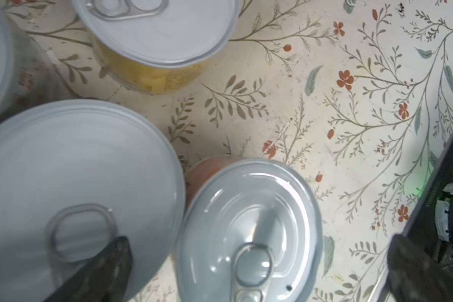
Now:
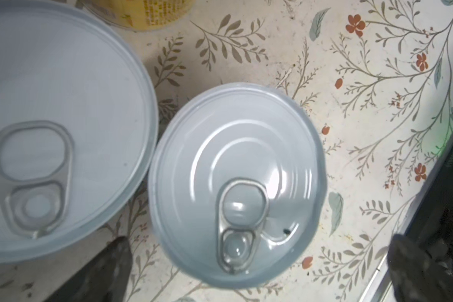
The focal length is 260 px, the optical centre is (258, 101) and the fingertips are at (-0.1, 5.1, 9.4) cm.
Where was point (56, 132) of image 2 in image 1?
[101, 213]
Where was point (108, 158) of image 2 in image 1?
[142, 233]
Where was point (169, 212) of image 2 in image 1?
[190, 277]
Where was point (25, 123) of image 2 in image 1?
[76, 207]
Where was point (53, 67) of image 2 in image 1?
[98, 156]
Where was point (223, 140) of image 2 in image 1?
[236, 210]
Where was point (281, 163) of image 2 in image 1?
[284, 226]
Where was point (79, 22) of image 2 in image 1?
[121, 116]
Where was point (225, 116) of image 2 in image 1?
[238, 189]
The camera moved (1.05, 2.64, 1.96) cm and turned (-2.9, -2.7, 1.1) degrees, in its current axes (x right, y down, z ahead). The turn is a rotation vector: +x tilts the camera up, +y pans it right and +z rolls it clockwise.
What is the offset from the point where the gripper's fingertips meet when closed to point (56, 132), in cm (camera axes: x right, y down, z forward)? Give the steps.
In image 1: (101, 213)
Lens distortion: small, but non-square pixels can throw off triangulation
Depth: about 8.4 cm
Right of the camera = (x - centre x) * depth / focal length = (56 - 258) * 8.4 / 260 = -6.5 cm
Down from the camera = (y - centre y) * depth / focal length = (132 - 101) * 8.4 / 260 = 1.0 cm
Offset = (right, down, depth) - fingertips = (-6.5, 1.0, 8.4) - (-0.1, 5.1, 9.4) = (-6.4, -4.1, -1.0) cm
Between the fingers? no
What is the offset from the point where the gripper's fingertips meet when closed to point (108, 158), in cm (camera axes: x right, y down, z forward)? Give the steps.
In image 1: (142, 233)
Lens distortion: small, but non-square pixels can throw off triangulation
Depth: about 8.8 cm
Right of the camera = (x - centre x) * depth / focal length = (108 - 258) * 8.8 / 260 = -5.1 cm
Down from the camera = (y - centre y) * depth / focal length = (158 - 101) * 8.8 / 260 = 1.9 cm
Offset = (right, down, depth) - fingertips = (-5.1, 1.9, 8.8) - (-0.1, 5.1, 9.4) = (-5.0, -3.2, -0.6) cm
Between the fingers? no
